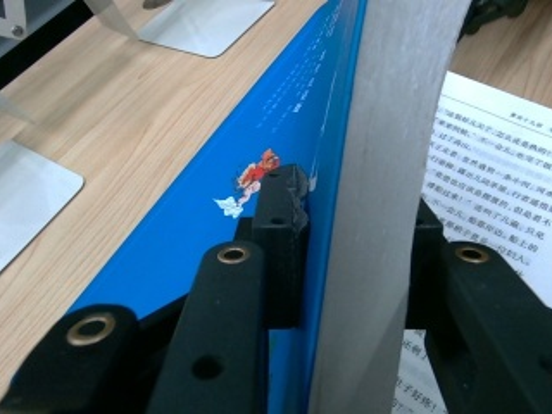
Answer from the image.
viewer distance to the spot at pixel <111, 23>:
36.8 cm
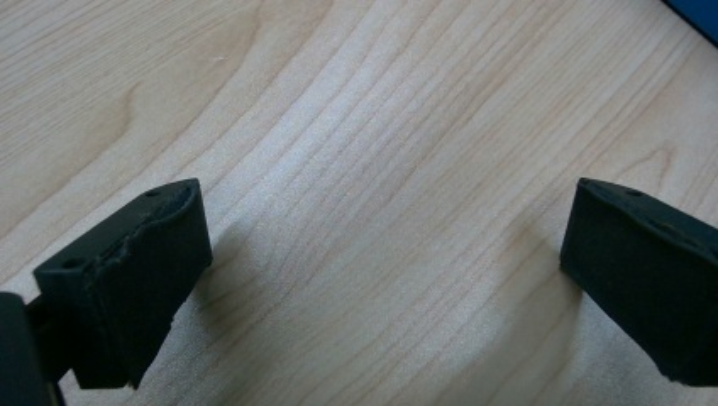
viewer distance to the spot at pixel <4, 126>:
11.3 cm
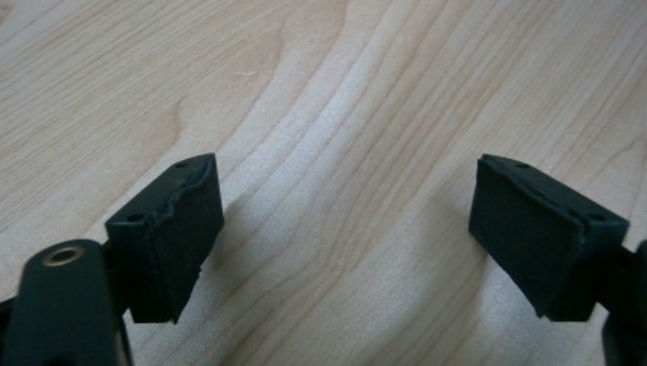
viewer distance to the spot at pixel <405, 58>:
13.0 cm
